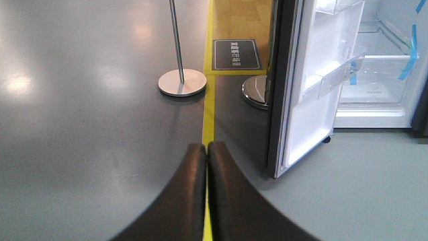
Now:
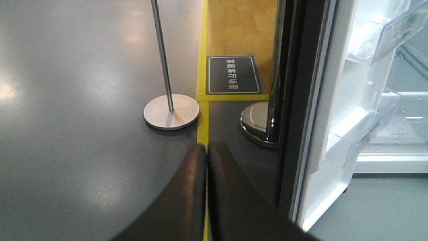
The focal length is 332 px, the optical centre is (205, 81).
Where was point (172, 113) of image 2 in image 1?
[183, 83]
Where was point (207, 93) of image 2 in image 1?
[213, 69]
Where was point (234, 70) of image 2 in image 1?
[237, 51]
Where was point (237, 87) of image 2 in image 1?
[240, 64]
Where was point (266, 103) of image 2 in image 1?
[264, 76]
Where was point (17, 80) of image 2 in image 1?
[44, 58]
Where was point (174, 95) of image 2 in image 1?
[184, 70]
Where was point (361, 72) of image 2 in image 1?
[334, 29]
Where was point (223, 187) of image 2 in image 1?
on the gripper
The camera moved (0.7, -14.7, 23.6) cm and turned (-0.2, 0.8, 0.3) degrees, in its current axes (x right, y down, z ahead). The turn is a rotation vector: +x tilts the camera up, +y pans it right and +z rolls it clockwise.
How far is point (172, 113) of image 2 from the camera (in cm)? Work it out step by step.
Same point in image 1: (183, 83)
Lens distortion: small
Without the rotation = (183, 83) rotated by (0.2, -0.8, -0.3) degrees = (178, 82)
Shift in y = 82 - 113 = -31 px
Pixels from centre = 82 - 81 = 1 px
Depth = (focal length * move down - pixels from centre * move ahead) / shift = (332 * (-14.7) - 1 * 23.6) / (-31) = (-4880.4 - 23.6) / (-31) = -4904 / (-31) = 158.2 cm
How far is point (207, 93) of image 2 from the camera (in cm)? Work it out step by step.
Same point in image 1: (213, 69)
Lens distortion: small
Without the rotation = (213, 69) rotated by (0.2, -0.8, -0.3) degrees = (208, 68)
Shift in y = 68 - 93 = -25 px
Pixels from centre = 68 - 81 = -13 px
Depth = (focal length * move down - pixels from centre * move ahead) / shift = (332 * (-14.7) - (-13) * 23.6) / (-25) = (-4880.4 - (-306.8)) / (-25) = -4573.6 / (-25) = 182.9 cm
